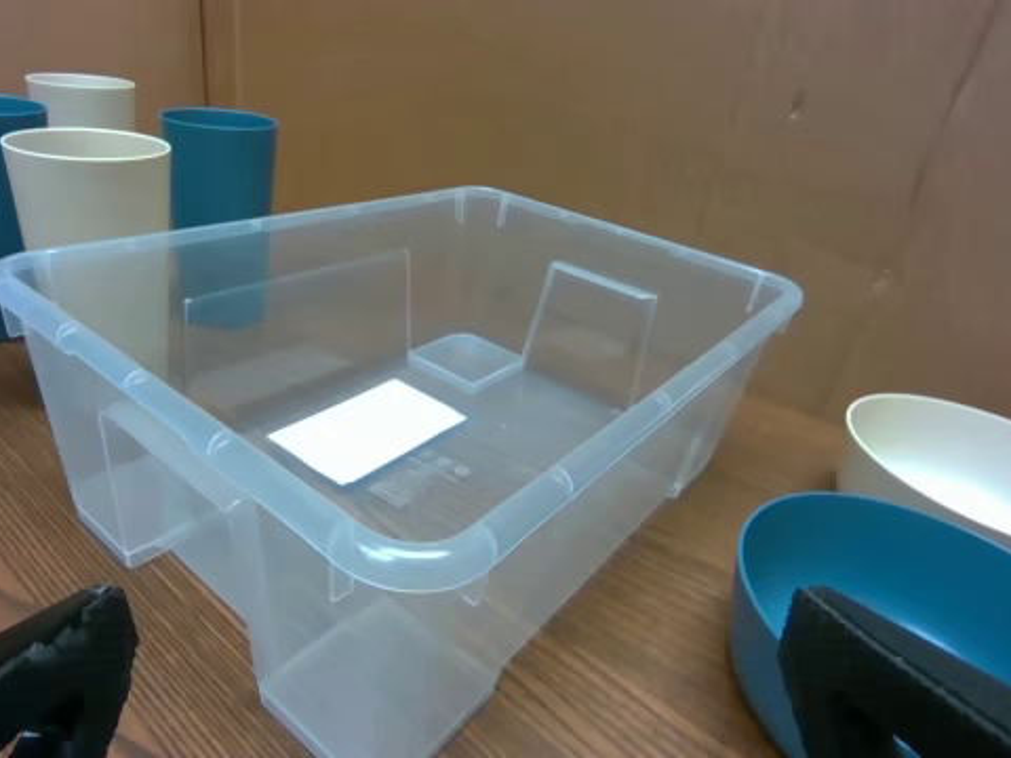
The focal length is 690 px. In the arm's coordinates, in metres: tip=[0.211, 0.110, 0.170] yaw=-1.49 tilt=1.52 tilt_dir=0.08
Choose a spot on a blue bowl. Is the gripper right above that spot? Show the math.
Blue bowl: pixel (921, 569)
Going straight down, the gripper lands: below the picture
Offset right in the picture ≈ 0.263 m
Offset up in the picture ≈ 0.196 m
Picture right, in the arm's axes = (cos(yaw), sin(yaw)) = (cos(-1.49), sin(-1.49)) = (0.081, -0.997)
Picture up, in the arm's axes = (-sin(yaw), cos(yaw)) = (0.997, 0.081)
Move = offset right * picture right + offset up * picture up = 0.263 * (0.081, -0.997) + 0.196 * (0.997, 0.081) = (0.217, -0.246) m
New position = tip + move = (0.211, 0.110) + (0.217, -0.246) = (0.428, -0.136) m
Distance to move = sqrt(0.217^2 + (-0.246)^2) = 0.328 m
Lined up (within 0.02 m)? 0.328 >= 0.02, so no
